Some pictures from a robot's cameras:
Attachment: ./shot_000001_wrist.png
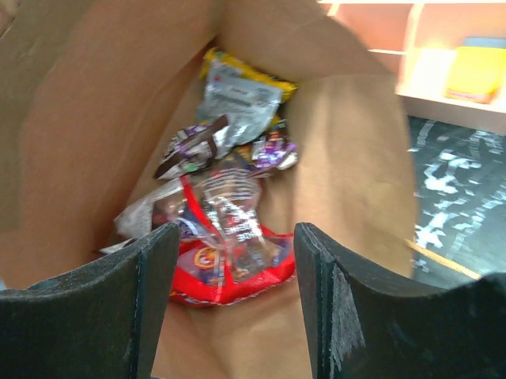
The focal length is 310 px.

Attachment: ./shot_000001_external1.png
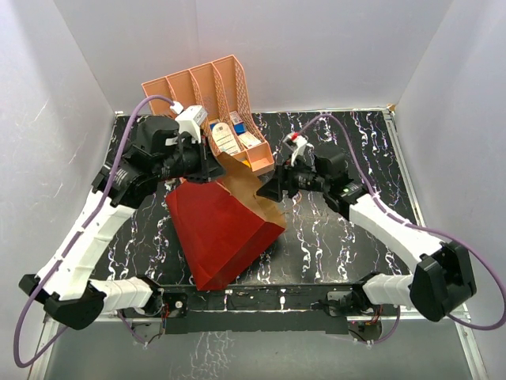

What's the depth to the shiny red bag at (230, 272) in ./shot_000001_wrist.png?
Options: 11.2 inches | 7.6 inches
11.2 inches
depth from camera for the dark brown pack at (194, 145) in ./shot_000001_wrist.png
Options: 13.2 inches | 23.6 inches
13.2 inches
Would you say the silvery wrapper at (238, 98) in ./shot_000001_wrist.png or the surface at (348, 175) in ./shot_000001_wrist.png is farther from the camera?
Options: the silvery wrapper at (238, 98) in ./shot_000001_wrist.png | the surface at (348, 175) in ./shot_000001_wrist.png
the silvery wrapper at (238, 98) in ./shot_000001_wrist.png
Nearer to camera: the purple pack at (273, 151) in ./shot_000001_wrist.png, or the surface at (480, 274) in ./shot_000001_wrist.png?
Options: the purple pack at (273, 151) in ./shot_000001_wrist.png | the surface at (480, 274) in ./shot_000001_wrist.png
the surface at (480, 274) in ./shot_000001_wrist.png
